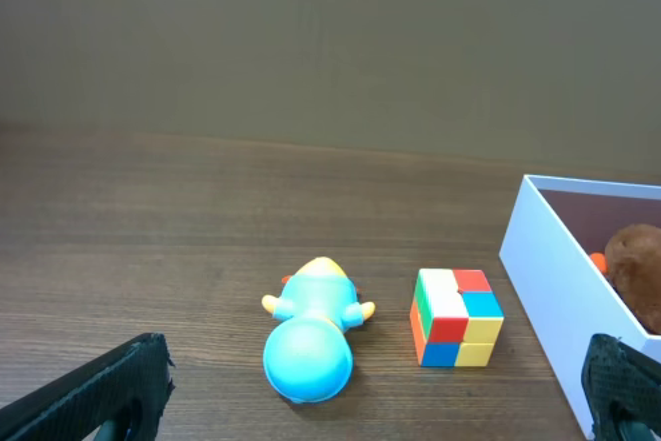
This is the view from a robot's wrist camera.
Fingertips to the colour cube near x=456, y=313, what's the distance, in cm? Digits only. 19.7
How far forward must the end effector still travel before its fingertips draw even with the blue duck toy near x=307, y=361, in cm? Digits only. 11.1
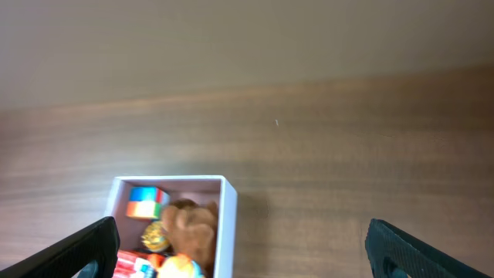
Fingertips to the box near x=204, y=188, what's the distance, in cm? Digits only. 35.7
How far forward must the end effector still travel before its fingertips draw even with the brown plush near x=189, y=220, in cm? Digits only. 21.1
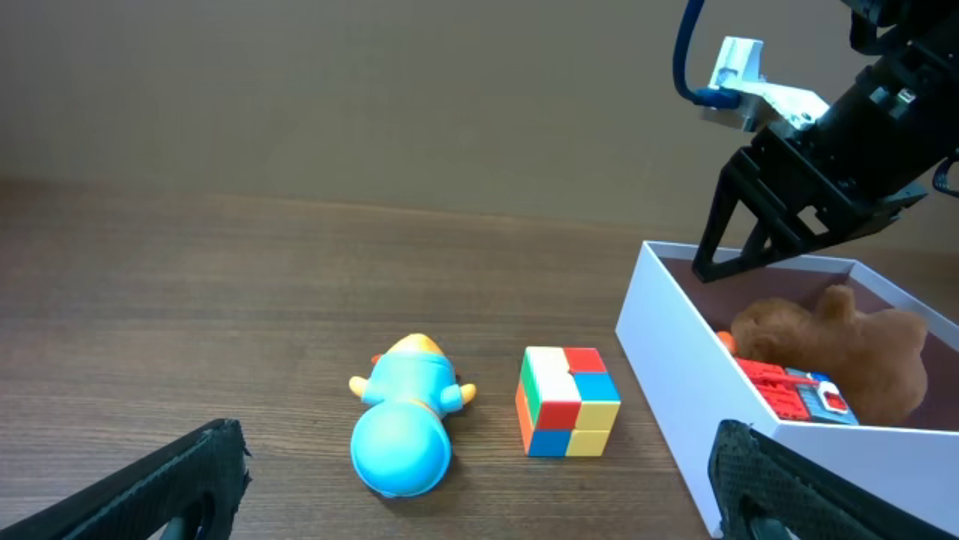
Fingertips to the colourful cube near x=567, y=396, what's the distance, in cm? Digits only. 19.7
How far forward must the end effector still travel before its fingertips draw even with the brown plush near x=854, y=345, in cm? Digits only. 19.6
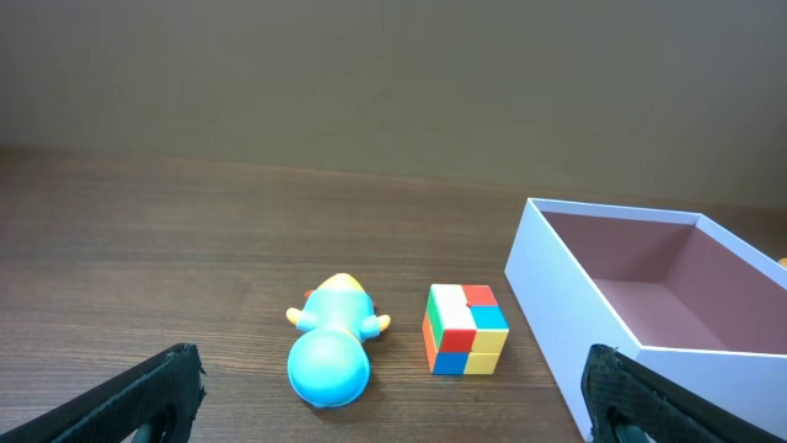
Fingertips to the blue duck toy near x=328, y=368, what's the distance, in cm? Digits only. 16.7
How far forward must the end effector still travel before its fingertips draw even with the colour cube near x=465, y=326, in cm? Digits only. 15.0
